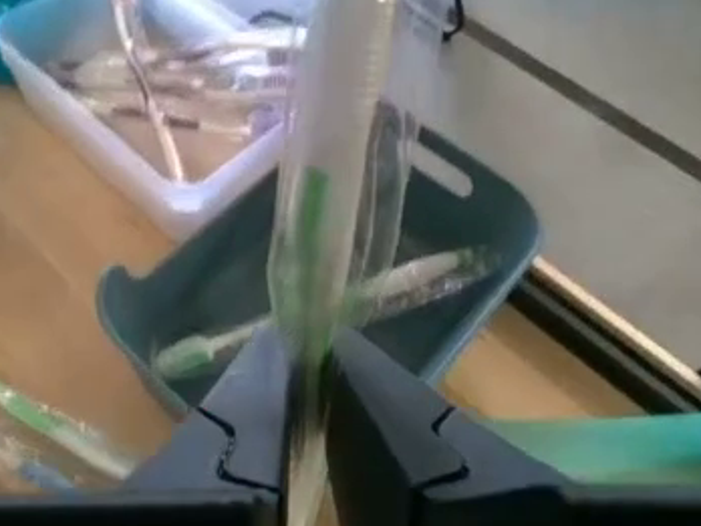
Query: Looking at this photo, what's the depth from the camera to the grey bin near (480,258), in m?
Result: I'd estimate 0.371 m.
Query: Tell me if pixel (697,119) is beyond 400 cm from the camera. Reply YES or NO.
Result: NO
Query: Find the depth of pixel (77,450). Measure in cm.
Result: Depth: 30.8 cm.
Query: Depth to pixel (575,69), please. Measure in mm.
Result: Depth: 1946 mm.
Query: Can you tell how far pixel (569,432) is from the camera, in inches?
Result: It's roughly 12.0 in from the lens.
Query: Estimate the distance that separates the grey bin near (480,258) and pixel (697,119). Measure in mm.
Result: Best guess: 1811 mm.
